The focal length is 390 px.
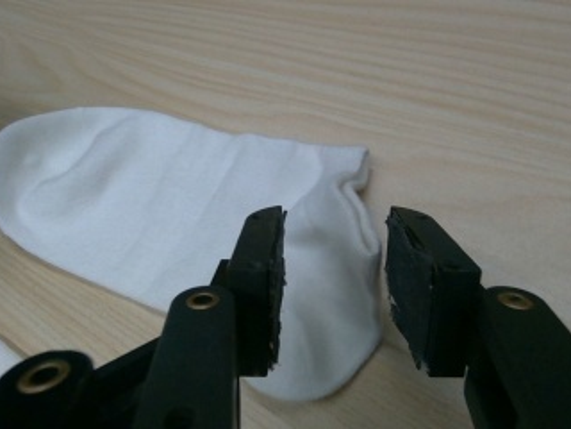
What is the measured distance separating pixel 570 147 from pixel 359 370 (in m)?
0.11

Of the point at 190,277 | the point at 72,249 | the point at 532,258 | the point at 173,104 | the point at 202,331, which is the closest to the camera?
the point at 202,331

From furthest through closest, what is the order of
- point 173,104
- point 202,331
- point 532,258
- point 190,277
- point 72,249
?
point 173,104, point 72,249, point 190,277, point 532,258, point 202,331

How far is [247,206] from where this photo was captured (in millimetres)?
155

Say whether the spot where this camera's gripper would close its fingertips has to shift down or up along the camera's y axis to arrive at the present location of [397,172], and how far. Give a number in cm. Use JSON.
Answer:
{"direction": "up", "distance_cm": 2.3}

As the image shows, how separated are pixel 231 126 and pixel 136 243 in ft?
0.22

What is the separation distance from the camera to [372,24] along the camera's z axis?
19.3 cm

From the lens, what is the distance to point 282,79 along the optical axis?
0.19 m

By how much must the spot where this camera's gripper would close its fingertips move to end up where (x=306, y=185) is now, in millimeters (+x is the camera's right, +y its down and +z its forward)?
(-6, -18, 35)

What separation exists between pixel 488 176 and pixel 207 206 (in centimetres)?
10.9

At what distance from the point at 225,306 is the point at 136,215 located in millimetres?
114

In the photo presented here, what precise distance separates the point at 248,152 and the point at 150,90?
78 millimetres

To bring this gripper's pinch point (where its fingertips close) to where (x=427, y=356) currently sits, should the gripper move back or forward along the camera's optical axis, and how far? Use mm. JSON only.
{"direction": "back", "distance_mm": 39}

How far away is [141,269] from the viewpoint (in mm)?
154

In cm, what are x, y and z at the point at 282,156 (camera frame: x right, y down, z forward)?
(-0.1, -2.4, 16.0)

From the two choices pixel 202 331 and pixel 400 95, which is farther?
pixel 400 95

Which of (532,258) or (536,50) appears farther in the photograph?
(536,50)

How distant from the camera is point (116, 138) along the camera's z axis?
0.617 feet

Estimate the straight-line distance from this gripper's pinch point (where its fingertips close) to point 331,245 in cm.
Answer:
1.7

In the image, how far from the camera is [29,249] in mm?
171

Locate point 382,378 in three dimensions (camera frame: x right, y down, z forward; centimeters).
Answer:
(3.0, 4.9, 11.6)

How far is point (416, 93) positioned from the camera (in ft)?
0.54

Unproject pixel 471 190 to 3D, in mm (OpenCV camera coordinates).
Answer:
(68, -9, 138)

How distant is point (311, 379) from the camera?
120 millimetres

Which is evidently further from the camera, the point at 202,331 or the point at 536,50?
the point at 536,50

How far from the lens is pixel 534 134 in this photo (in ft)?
0.47

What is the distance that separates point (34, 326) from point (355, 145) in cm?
14.4
